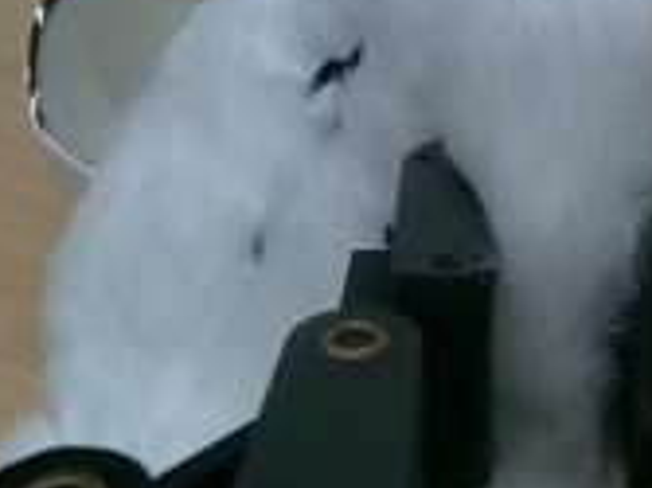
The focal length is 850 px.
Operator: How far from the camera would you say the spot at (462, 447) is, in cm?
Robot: Approximately 8.2 cm.
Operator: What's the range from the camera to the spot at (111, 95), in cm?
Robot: Around 30.0 cm.
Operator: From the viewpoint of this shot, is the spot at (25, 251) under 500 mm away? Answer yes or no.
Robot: Yes
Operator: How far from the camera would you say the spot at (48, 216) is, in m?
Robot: The spot at (48, 216) sits about 0.359 m away.
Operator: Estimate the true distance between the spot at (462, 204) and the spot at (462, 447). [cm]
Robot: About 2.4 cm apart.
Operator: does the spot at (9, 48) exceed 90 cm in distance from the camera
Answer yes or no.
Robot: No
